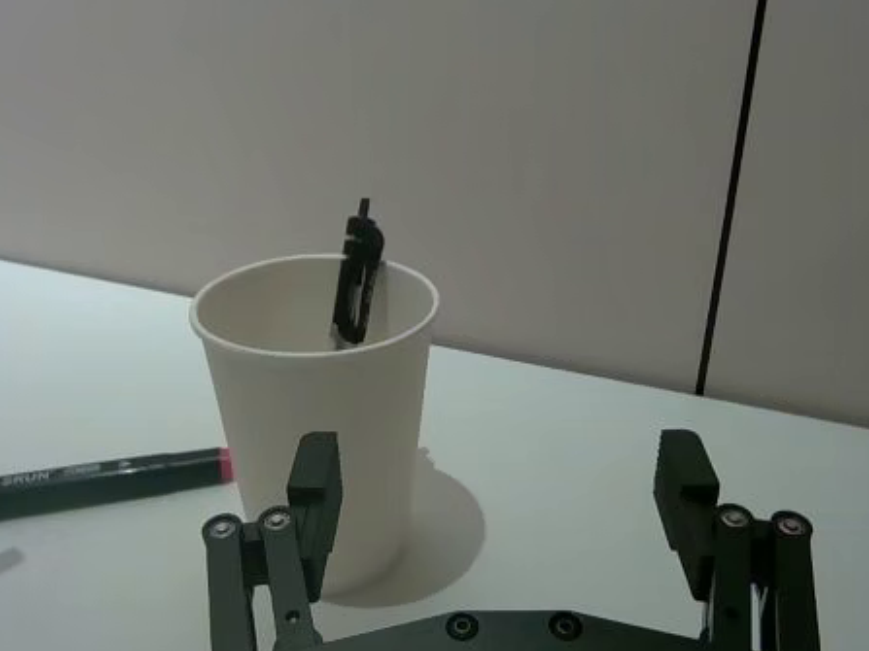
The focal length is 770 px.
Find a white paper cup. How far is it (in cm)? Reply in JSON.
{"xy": [284, 383], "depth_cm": 23.9}
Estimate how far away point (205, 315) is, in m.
0.27
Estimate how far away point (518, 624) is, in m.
0.12
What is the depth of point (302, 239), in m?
0.50
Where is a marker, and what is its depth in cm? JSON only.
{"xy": [139, 477], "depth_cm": 34.2}
